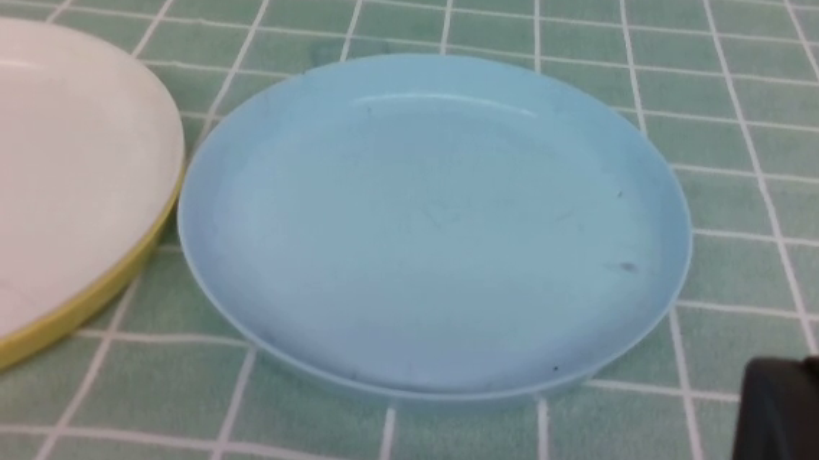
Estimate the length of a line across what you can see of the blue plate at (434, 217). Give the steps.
Real span ≈ 19.0 cm
Edge pixels: (178, 228), (692, 228)
Span in pixels = 692 - 178 = 514 px
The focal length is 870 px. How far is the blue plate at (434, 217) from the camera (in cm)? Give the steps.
Distance = focal length × real span / span in pixels = 870 × 19.0 / 514 = 32.2 cm
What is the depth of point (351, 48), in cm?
44.2
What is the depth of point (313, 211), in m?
0.340
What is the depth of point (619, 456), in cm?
27.4
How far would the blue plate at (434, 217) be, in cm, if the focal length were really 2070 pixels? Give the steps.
Distance = focal length × real span / span in pixels = 2070 × 19.0 / 514 = 76.5 cm
